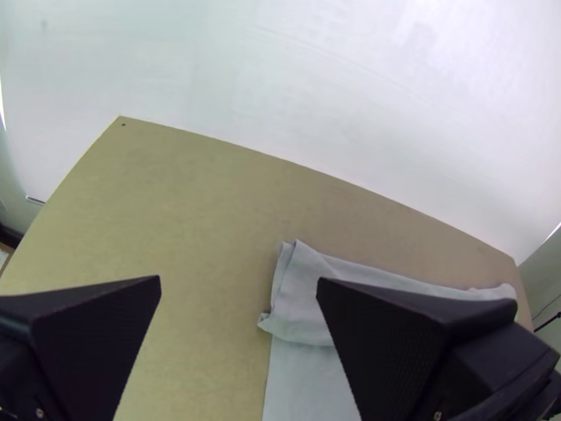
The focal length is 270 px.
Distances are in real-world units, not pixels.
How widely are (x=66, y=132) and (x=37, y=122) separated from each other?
0.336 feet

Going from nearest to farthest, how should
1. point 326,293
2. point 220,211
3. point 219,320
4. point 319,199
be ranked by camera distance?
point 326,293 < point 219,320 < point 220,211 < point 319,199

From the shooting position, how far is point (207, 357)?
23.1cm

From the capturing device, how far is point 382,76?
38.4 centimetres

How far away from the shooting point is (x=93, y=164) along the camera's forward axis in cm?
32.4

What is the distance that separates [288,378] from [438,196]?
52.5cm

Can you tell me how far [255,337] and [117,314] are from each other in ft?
0.746

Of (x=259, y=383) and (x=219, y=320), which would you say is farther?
(x=219, y=320)

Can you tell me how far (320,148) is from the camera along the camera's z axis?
489mm

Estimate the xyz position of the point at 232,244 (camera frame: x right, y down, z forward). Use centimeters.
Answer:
(-5.9, 4.2, 33.0)

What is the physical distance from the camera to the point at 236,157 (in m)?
0.439

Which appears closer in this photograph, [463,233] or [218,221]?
[218,221]

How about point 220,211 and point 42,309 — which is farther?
point 220,211

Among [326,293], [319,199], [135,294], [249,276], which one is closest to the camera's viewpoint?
[135,294]

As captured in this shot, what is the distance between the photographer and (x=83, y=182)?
29.8cm

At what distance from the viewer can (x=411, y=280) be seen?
40.6cm

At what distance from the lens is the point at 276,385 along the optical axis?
235 mm

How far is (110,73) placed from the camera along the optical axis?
14.35 inches

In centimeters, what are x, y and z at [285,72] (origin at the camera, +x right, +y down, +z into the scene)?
(1.4, -21.8, 38.7)

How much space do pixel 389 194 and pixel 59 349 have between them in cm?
59.9

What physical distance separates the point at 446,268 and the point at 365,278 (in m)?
0.236

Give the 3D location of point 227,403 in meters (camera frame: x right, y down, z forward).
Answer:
(-0.044, 0.186, 0.207)

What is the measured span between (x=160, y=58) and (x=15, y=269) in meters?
0.379
